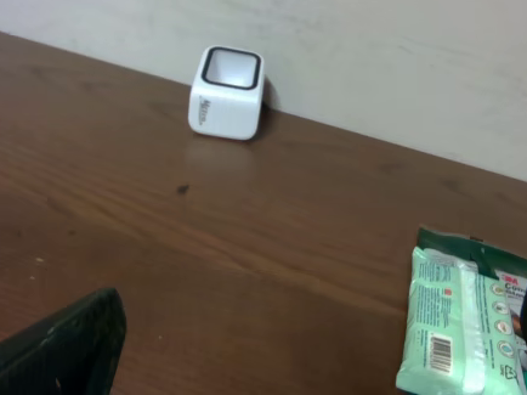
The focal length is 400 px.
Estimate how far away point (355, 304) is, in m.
0.324
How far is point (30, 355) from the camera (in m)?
0.066
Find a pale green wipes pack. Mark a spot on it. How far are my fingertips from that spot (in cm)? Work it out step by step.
Where the fingertips would meet: pixel (314, 319), depth ≈ 9.5 cm
Pale green wipes pack: pixel (460, 356), depth ≈ 26.3 cm
Forward = object depth - fingertip depth = 26.3 - 9.5 = 16.8 cm
Right of the fingertips ≈ 9.8 cm
Down from the fingertips ≈ 8.8 cm
Total distance = √(forward² + right² + down²) = √(16.8² + 9.8² + 8.8²) = 21.3 cm
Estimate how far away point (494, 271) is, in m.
0.375
